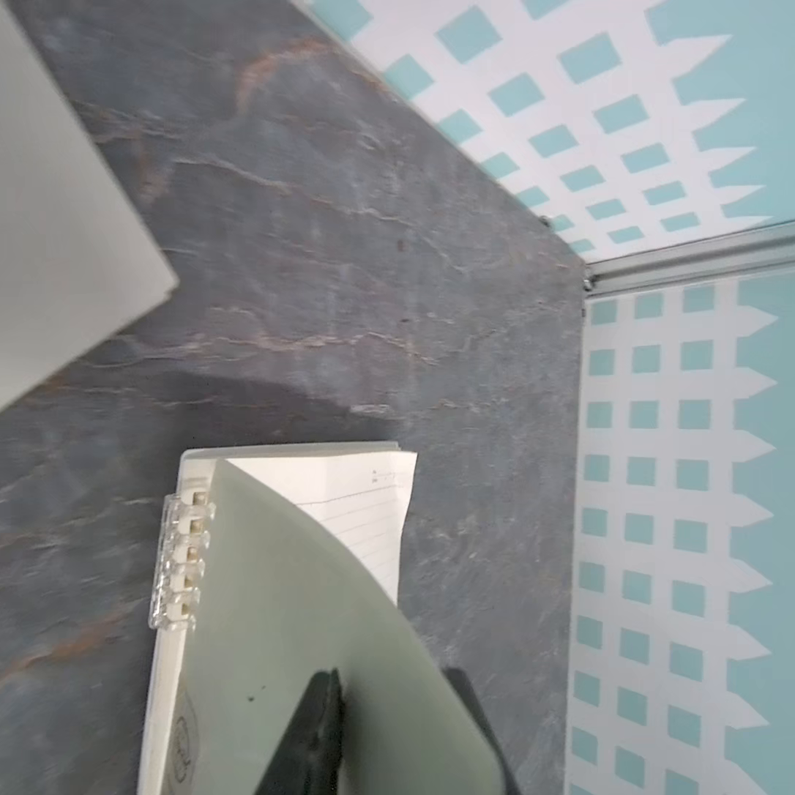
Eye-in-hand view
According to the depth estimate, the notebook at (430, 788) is 67 millimeters from the camera.
